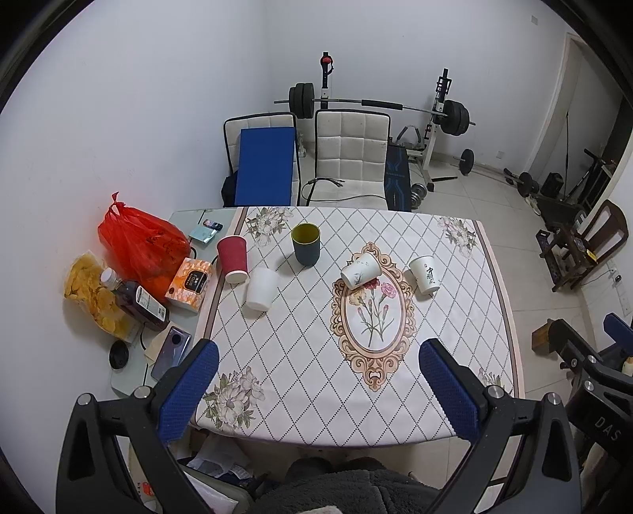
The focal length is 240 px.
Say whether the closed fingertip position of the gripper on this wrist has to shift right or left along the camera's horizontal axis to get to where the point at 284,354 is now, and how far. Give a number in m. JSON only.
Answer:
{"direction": "left", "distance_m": 0.074}

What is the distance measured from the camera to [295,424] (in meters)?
0.424

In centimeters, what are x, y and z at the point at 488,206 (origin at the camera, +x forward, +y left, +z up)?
(184.5, -162.0, 55.3)

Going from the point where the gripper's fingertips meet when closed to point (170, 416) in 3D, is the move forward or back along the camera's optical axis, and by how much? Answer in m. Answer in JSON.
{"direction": "back", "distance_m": 0.066}

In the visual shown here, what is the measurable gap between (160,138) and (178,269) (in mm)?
480

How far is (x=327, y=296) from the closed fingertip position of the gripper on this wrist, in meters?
0.468

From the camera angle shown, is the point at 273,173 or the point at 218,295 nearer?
the point at 218,295

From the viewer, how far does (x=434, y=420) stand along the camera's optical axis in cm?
40.9

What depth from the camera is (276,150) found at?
1101 millimetres

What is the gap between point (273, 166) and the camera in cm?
111.7

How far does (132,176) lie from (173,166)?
0.227m

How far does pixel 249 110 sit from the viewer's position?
1.353m

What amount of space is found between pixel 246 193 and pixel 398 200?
1.061m

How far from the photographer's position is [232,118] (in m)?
1.076

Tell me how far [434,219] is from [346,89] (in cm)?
175.0

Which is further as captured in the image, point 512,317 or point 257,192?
point 257,192

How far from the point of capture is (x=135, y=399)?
0.199ft

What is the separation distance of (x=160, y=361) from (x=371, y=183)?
1.290m

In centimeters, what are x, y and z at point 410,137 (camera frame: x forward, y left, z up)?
(205.4, -92.2, 126.8)

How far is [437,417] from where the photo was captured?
41.1 cm

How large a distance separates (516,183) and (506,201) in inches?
21.89

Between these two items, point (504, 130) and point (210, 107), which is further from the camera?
point (504, 130)

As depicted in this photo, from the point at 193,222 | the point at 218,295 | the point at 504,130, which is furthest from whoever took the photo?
the point at 504,130

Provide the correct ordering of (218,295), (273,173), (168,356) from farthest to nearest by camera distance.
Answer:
(273,173) → (218,295) → (168,356)

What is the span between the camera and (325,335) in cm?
53.9

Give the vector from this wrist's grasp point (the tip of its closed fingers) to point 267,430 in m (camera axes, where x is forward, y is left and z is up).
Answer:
(0.284, 0.104, -0.311)

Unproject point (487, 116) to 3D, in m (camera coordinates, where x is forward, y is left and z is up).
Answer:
(1.675, -1.736, 1.513)
